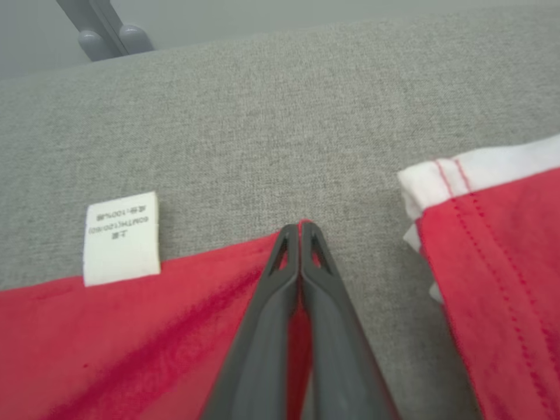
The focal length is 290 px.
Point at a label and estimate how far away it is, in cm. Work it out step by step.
Pixel: (122, 239)
Endpoints: (114, 199), (128, 279)
Apparent size = sqrt((128 - 114)**2 + (279 - 199)**2) = 81 px
Real size ~ 3.2 cm
Distance = focal length * real size / apparent size = 290 * 3.2 / 81 = 11.5 cm
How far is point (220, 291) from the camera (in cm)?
9.9
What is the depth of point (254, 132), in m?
0.138
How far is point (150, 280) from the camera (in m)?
0.104
